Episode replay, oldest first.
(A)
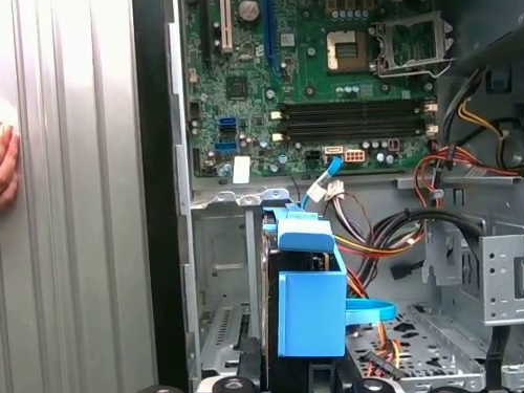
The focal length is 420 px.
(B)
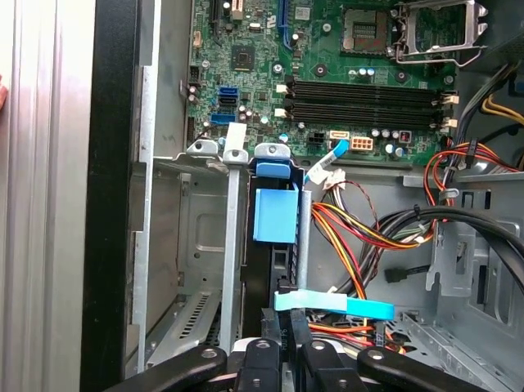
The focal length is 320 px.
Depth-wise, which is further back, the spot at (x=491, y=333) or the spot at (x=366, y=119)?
Of the spot at (x=491, y=333) and the spot at (x=366, y=119), the one farther from the camera is the spot at (x=366, y=119).
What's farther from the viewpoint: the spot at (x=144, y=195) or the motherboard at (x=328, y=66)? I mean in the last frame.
Ranking the spot at (x=144, y=195) and the motherboard at (x=328, y=66) by depth, the farther comes out as the motherboard at (x=328, y=66).
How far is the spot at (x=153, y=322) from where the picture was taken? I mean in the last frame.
The spot at (x=153, y=322) has a depth from the camera of 22.3 centimeters.
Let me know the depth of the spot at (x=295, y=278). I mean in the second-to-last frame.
From the look of it, the spot at (x=295, y=278) is 12.1 centimeters from the camera.
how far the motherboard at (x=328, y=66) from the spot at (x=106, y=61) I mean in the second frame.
distance from the motherboard at (x=328, y=66) to the spot at (x=106, y=61) is roughly 21.0 centimeters
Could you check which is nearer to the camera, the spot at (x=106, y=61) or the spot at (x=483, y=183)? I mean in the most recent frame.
Between the spot at (x=106, y=61) and the spot at (x=483, y=183), the one that comes first in depth is the spot at (x=106, y=61).
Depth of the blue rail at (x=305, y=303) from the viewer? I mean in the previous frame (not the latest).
In camera coordinates, the blue rail at (x=305, y=303) has a depth of 12.1 centimeters.
